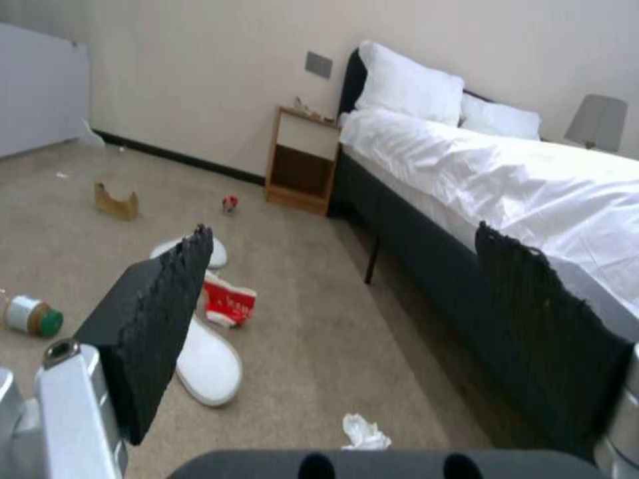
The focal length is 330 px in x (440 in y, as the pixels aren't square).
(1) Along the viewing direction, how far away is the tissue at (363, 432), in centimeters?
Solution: roughly 71.9 centimeters
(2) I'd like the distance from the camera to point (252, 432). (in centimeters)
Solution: roughly 66.0 centimeters
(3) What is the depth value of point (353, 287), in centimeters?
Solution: roughly 134.7 centimeters
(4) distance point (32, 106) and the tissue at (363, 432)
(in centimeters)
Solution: roughly 180.8 centimeters
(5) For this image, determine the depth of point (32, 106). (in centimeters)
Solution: roughly 149.9 centimeters
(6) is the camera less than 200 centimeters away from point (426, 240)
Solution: yes
